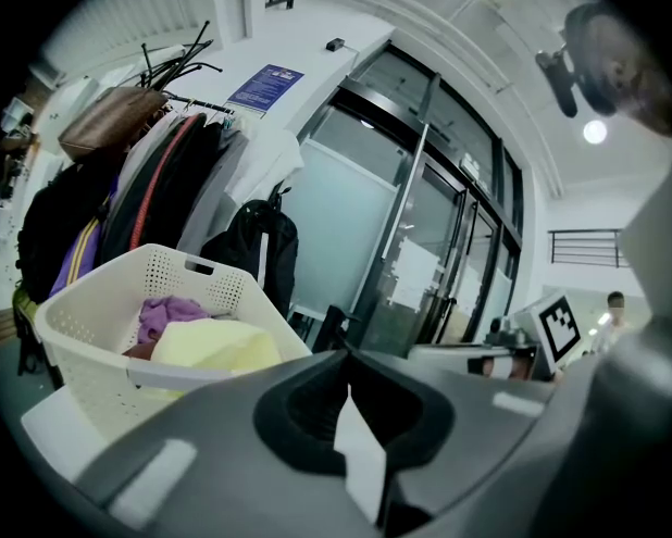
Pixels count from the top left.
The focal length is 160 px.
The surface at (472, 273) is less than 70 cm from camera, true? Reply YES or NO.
NO

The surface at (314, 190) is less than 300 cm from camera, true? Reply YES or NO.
YES

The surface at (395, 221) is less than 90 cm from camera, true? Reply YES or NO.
NO

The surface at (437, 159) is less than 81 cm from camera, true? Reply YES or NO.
NO

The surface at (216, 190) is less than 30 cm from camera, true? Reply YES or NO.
NO

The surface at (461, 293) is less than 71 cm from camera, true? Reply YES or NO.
NO

